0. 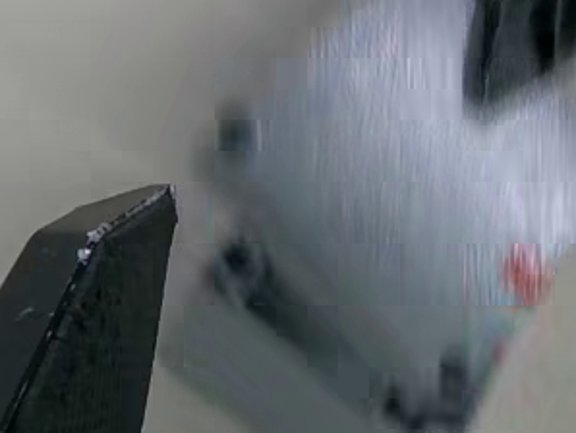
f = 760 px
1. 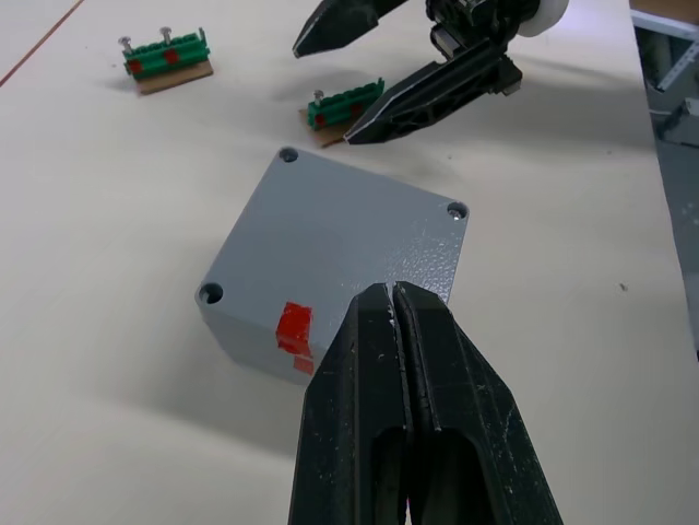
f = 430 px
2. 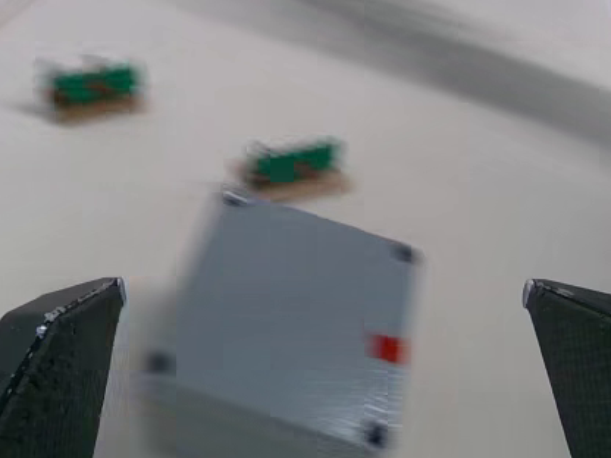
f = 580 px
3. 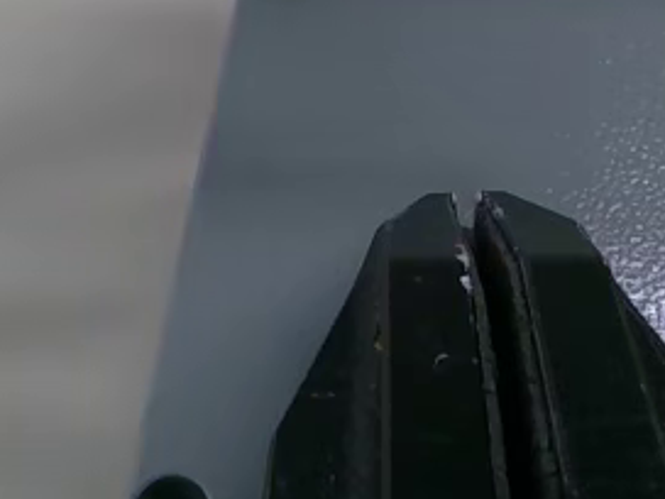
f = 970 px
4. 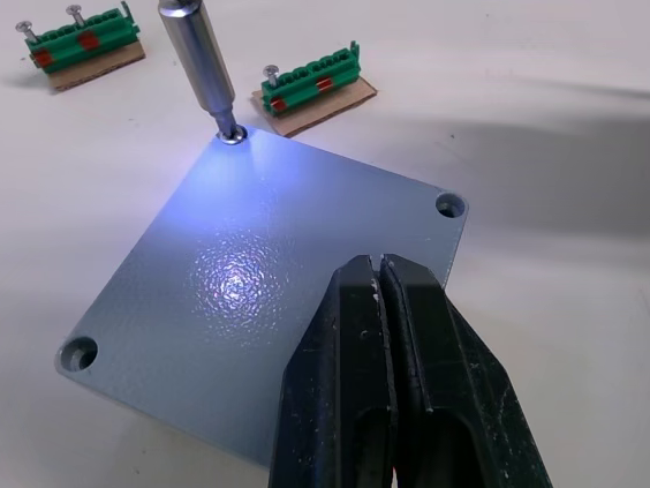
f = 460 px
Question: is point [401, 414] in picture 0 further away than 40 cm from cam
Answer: no

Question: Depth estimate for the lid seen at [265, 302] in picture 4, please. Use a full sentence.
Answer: Measured from the camera, the lid seen at [265, 302] in picture 4 is 10.3 cm away.

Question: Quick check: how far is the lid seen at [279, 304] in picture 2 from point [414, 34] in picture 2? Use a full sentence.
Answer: Taking depth into account, the lid seen at [279, 304] in picture 2 and point [414, 34] in picture 2 are 31.6 cm apart.

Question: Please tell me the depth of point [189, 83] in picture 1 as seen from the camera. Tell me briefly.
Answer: Point [189, 83] in picture 1 sits 26.8 cm from the camera.

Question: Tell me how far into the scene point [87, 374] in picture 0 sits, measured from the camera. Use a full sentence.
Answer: Point [87, 374] in picture 0 has a depth from the camera of 7.2 cm.

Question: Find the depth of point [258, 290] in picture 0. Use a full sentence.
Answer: The distance between the lens and point [258, 290] in picture 0 is 16.2 cm.

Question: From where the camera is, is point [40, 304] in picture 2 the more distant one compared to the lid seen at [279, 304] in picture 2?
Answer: no

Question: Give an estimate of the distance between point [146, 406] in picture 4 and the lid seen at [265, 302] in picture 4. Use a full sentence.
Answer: Taking depth into account, point [146, 406] in picture 4 and the lid seen at [265, 302] in picture 4 are 3.2 cm apart.

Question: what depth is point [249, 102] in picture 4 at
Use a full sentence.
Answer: From the lens, point [249, 102] in picture 4 is about 21.2 cm away.

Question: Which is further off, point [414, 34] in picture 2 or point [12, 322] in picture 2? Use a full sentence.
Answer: Of point [414, 34] in picture 2 and point [12, 322] in picture 2, the camera is farther from point [414, 34] in picture 2.

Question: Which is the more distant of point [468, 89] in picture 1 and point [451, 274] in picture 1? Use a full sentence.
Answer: Between point [468, 89] in picture 1 and point [451, 274] in picture 1, the greater distance from the camera belongs to point [468, 89] in picture 1.

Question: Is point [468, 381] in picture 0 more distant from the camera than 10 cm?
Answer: yes

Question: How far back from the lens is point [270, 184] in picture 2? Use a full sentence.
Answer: Relative to the camera, point [270, 184] in picture 2 sits at a depth of 28.4 cm.

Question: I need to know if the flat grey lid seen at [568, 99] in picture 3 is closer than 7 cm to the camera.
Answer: no

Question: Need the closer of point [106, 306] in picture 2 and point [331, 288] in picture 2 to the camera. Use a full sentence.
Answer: Between point [106, 306] in picture 2 and point [331, 288] in picture 2, the one that comes first in depth is point [106, 306] in picture 2.

